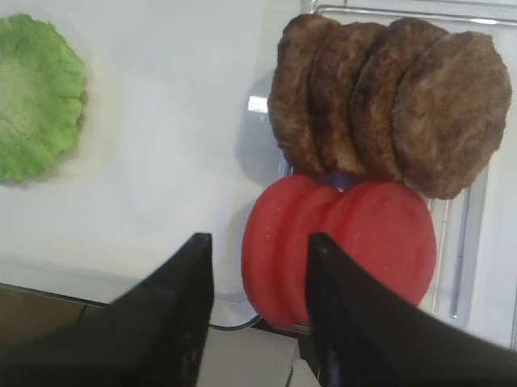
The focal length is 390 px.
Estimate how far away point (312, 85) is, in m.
0.20
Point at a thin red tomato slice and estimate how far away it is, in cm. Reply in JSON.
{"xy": [277, 199], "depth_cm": 20.4}
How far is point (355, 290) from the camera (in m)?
0.08
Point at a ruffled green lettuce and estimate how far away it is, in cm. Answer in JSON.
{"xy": [42, 72], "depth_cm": 27.6}
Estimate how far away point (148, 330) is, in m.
0.07
